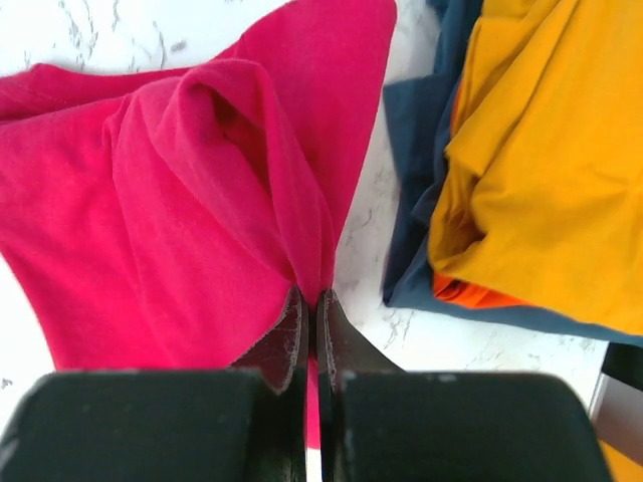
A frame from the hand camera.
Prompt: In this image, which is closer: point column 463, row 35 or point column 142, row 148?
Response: point column 142, row 148

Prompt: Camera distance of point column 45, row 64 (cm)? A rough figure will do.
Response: 22 cm

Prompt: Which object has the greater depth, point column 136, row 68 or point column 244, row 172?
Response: point column 136, row 68

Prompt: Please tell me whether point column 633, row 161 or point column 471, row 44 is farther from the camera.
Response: point column 633, row 161

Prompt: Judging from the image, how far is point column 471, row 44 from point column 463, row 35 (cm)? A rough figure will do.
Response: 6 cm

